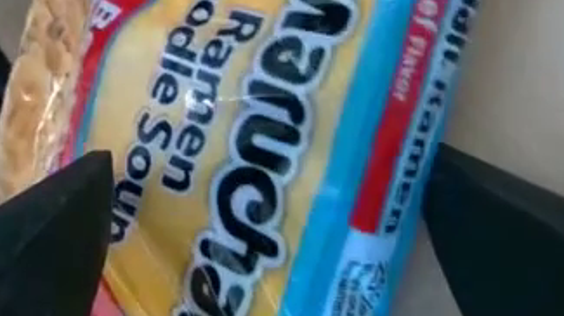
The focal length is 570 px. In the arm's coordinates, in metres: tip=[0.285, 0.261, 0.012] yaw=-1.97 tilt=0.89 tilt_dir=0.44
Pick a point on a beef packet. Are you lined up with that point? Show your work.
Beef packet: at (255, 98)
Where the gripper would land if lowered vertically: (277, 177)
Error right in the image ≈ 0.009 m (as if seen from straight overhead; perspective puts the point's pixel left of the landing spot)
Error up in the image ≈ 0.012 m
Image right, in the arm's axes = (cos(yaw), sin(yaw)) = (cos(-1.97), sin(-1.97)) = (-0.389, -0.921)
Image up, in the arm's axes = (-sin(yaw), cos(yaw)) = (0.921, -0.389)
Move = error right * image right + error up * image up = 0.009 * (-0.389, -0.921) + 0.012 * (0.921, -0.389) = (0.008, -0.013) m
Goal = tip + move = (0.285, 0.261) + (0.008, -0.013) = (0.293, 0.248) m
Distance to move = sqrt(0.008^2 + (-0.013)^2) = 0.015 m
Lined up (within 0.02 m)? 0.015 < 0.02, so yes
